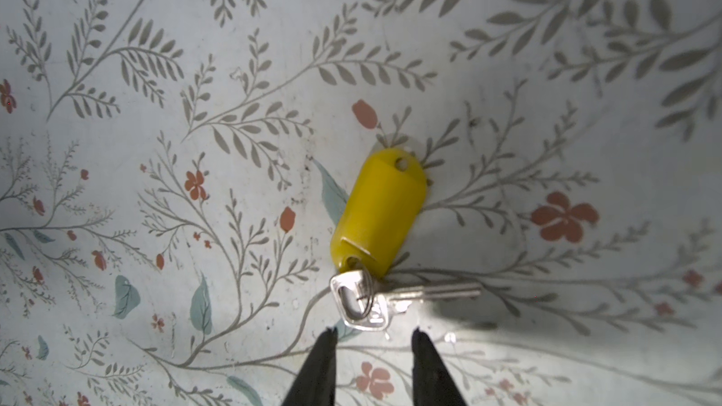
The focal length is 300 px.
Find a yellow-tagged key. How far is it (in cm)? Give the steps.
Location: (390, 188)
Edges: (356, 266), (406, 153)
Span in pixels = √((406 - 356)² + (266 - 153)²) = 124 px
Real span ≈ 4.2 cm
Depth = focal length × real span / span in pixels = 300 × 4.2 / 124 = 10.2 cm
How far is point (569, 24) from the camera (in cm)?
7.5
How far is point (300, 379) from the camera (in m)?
0.07
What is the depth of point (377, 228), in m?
0.10
